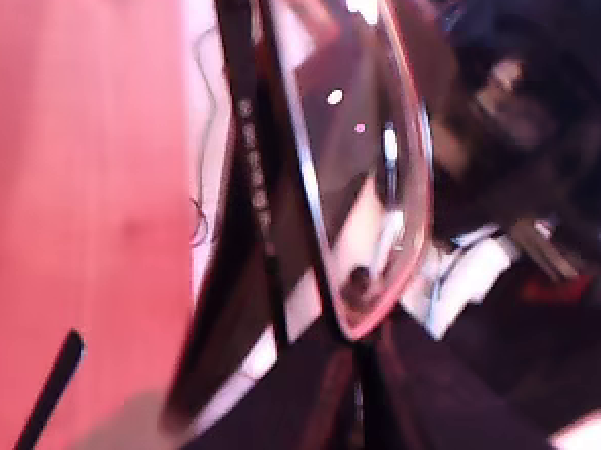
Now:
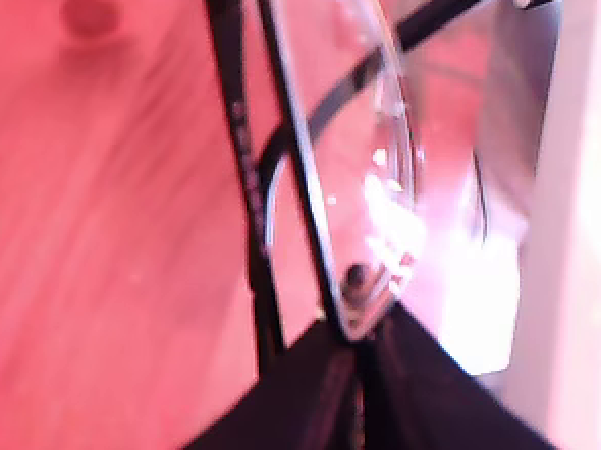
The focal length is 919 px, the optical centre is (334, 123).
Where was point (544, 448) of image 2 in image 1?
on the gripper
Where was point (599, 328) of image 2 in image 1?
hidden
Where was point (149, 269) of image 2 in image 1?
out of view
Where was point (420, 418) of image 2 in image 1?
on the gripper
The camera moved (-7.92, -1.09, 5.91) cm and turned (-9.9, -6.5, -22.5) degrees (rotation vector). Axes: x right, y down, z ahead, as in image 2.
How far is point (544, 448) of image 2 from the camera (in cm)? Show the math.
Same point in image 1: it moves with the camera, so can't triangulate
Depth ≈ 8.7 cm
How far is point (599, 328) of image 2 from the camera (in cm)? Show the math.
Same point in image 1: hidden, so can't triangulate
Depth ≈ 35.4 cm
